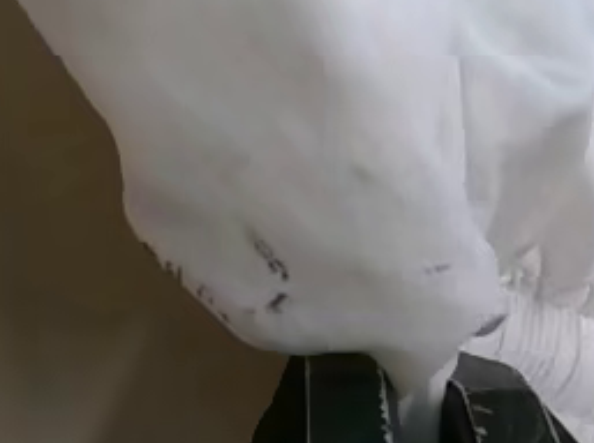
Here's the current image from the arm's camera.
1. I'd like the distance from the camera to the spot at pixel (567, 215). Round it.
11 centimeters
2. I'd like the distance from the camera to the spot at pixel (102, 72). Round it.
7 centimeters
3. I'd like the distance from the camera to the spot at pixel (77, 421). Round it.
9 centimeters
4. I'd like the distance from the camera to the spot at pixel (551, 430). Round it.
7 centimeters
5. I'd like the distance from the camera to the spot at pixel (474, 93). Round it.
9 centimeters
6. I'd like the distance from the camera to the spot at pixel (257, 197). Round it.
7 centimeters
